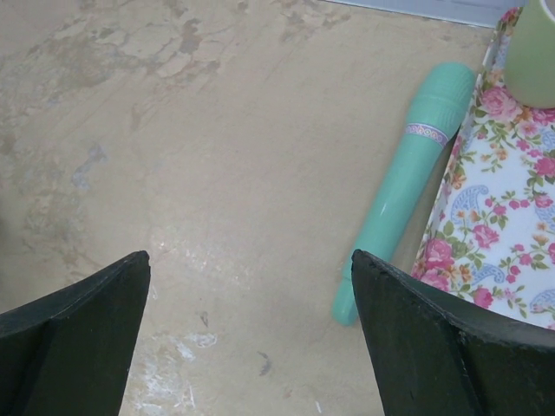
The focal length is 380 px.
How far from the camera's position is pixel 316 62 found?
395mm

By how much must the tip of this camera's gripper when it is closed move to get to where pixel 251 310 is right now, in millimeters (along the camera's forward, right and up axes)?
(196, -12, -66)

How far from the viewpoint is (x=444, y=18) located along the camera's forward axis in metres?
0.378

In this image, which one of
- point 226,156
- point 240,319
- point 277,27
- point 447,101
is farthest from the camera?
point 277,27

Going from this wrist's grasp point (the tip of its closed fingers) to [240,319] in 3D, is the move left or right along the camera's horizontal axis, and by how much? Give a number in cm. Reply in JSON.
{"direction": "left", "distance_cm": 2.2}

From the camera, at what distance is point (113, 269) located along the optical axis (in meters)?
0.115

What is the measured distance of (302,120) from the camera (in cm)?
38.1

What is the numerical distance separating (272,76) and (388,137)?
0.451 feet

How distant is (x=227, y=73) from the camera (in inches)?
16.30

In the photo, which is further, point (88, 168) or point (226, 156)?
point (88, 168)

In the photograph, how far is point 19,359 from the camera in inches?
2.52

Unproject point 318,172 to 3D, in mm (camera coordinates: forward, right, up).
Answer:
(364, 38, 33)

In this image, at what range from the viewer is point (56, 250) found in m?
0.403

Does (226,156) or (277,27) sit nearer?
(226,156)

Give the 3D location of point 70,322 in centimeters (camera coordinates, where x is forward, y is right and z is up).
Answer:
(8.2, -4.7, -2.6)

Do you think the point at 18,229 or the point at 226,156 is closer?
the point at 226,156

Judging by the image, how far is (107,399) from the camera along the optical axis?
10.4 centimetres

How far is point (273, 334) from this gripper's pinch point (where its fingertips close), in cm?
20.5

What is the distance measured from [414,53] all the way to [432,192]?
0.468 ft

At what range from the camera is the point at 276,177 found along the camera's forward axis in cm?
37.1

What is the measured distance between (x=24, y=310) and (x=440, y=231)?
0.312m

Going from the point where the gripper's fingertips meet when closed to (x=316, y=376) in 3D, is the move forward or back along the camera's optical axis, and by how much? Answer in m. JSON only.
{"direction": "forward", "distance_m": 0.171}

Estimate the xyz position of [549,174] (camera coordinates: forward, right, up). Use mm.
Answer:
(320, 220, 27)

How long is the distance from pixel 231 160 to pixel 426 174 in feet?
0.601

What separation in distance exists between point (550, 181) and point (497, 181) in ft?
0.124

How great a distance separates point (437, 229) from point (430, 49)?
0.580 ft

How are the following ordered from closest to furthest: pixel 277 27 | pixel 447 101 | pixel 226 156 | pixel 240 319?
pixel 447 101, pixel 240 319, pixel 226 156, pixel 277 27
